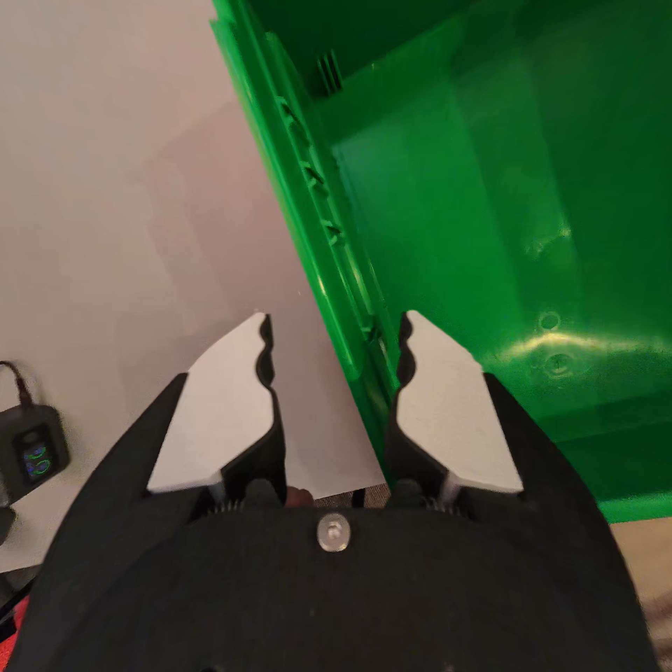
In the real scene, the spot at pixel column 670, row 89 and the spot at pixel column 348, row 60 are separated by 16 cm, point to point.
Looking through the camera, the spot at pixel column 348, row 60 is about 15 cm away.
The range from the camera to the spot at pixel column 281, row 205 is 10 cm.
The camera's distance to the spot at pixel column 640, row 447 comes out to 17 cm.
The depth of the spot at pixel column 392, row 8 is 13 cm.
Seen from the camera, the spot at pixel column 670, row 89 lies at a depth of 14 cm.
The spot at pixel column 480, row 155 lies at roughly 16 cm from the camera.
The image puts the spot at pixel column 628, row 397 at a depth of 18 cm.
